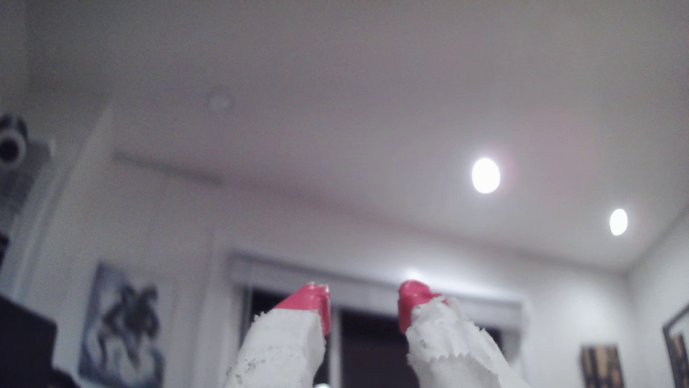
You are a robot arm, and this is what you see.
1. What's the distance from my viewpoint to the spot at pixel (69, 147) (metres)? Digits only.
1.27
